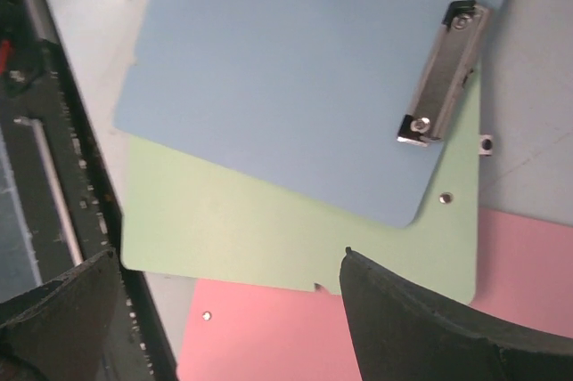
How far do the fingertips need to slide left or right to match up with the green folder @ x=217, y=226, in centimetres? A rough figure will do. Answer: That's 1 cm left.
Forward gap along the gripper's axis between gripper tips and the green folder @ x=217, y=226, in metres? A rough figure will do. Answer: Estimated 0.13 m.
